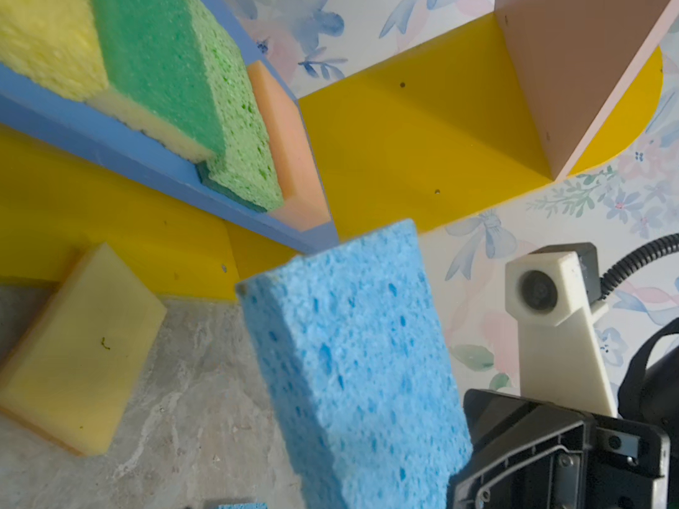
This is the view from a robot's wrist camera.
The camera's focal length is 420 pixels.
> How long would the yellow sponge seen at (64, 380) be if I held it up to a ruler (millimetres)?
113
> Find the distance between the orange sponge seen at (304, 209) and the camera. Report lengths in millimetres.
319
> From this vantage point, how far off is the light green sponge seen at (242, 176) (millimetres)?
236
